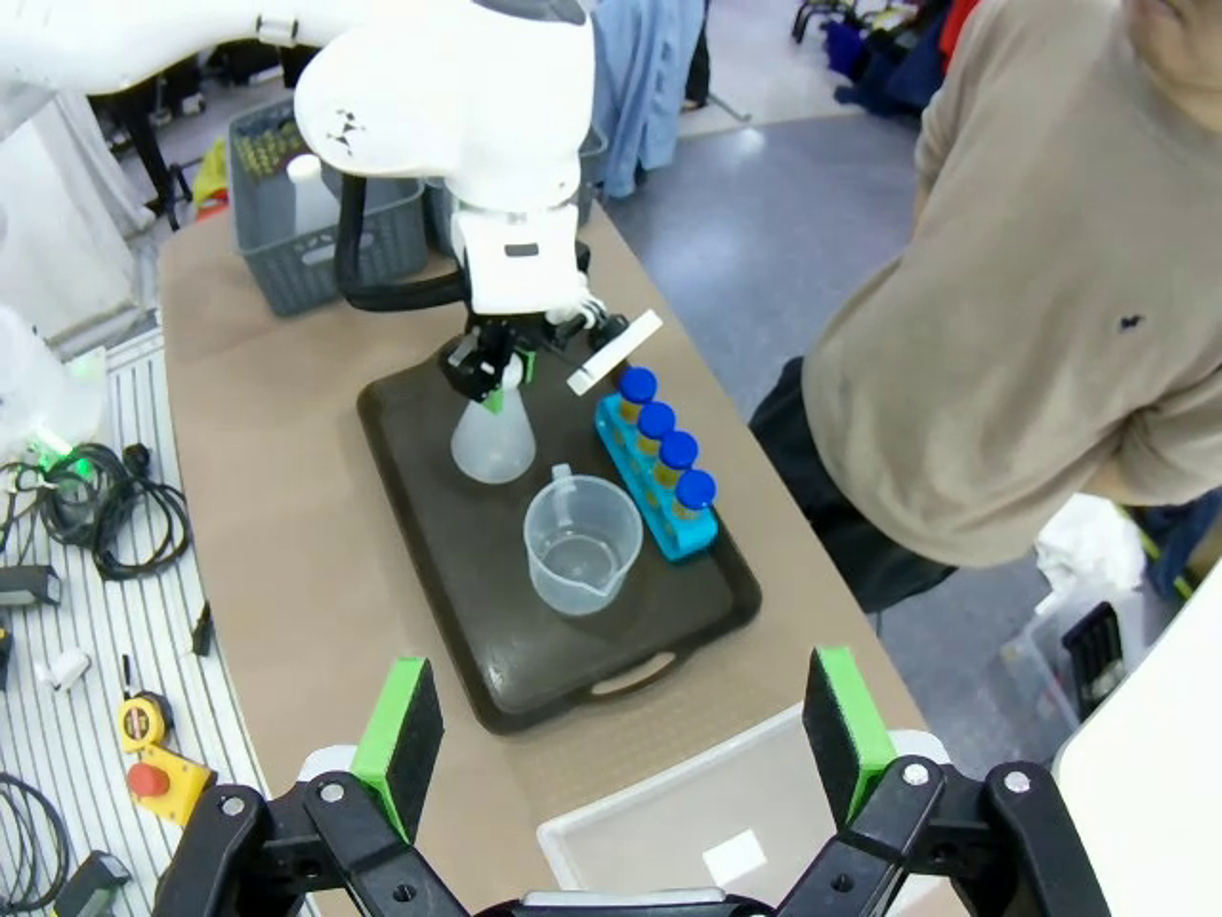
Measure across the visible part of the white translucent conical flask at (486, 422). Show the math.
True size: about 7.0 cm
Opposite edges: (455, 428), (527, 416)
Size in the image = sqrt((527 - 455)^2 + (428 - 416)^2) = 73 px
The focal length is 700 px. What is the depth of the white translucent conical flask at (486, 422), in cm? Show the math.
Distance = focal length * true size / size in the image = 700 * 7.0 / 73 = 67.1 cm
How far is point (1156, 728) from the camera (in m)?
0.624
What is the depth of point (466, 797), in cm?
55.8
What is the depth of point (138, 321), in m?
1.762
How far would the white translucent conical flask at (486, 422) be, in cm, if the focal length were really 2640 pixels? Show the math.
Distance = focal length * true size / size in the image = 2640 * 7.0 / 73 = 253.2 cm
